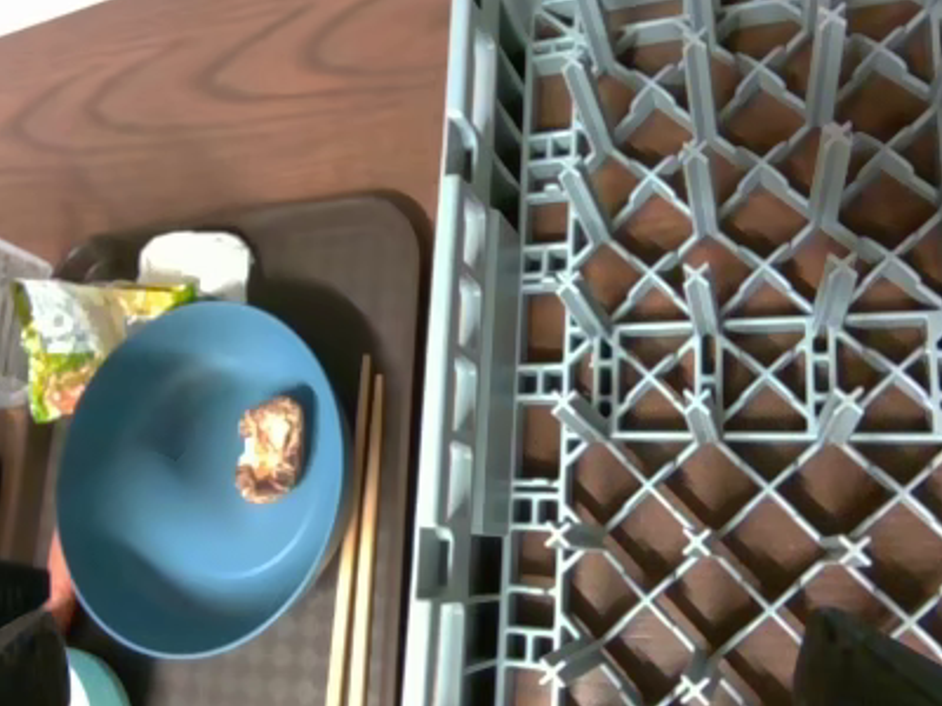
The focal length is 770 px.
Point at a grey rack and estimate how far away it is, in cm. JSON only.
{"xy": [905, 222], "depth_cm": 35.4}
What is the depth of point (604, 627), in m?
0.374
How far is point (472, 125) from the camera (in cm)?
36.1
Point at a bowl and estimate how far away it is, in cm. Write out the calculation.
Pixel: (194, 563)
Edge pixels: (179, 657), (224, 302)
Span in pixels = sqrt((224 - 179)**2 + (657 - 302)**2) = 358 px
True span ~ 20.2 cm
Distance = focal length * true span / span in pixels = 770 * 20.2 / 358 = 43.4 cm
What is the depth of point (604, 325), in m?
0.378
